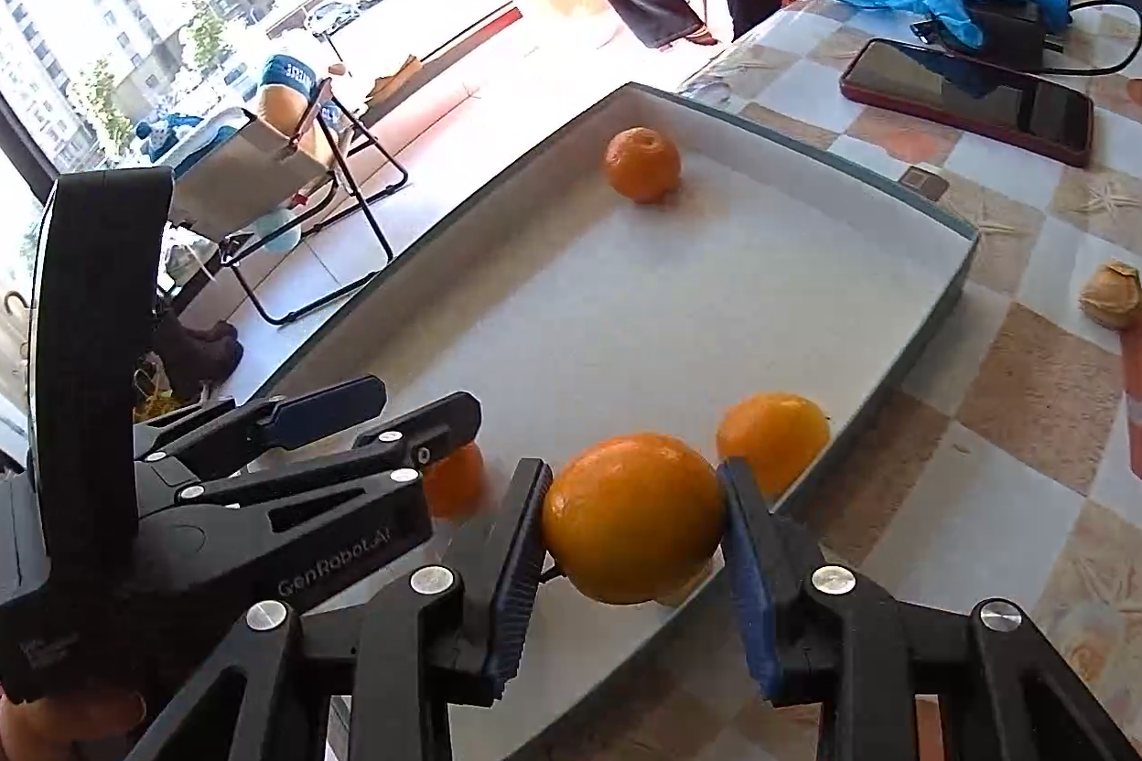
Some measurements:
To correct an aim that landed on the orange near column 635, row 509 when the phone was the target, which way in the image should it move, right or left? Right
Would a person facing the camera need to reach to their right to get the phone? No
If the photo is cropped starting at the upper edge, would the orange near column 635, row 509 be removed before the phone? No
Suppose both were swapped for identical balls at the same spots. Which ball would appear tinier, the orange near column 635, row 509 or the phone? The phone
Applying a synthetic depth-of-field filter focused right near the lens, which would lose less detail, the phone or the orange near column 635, row 509? The orange
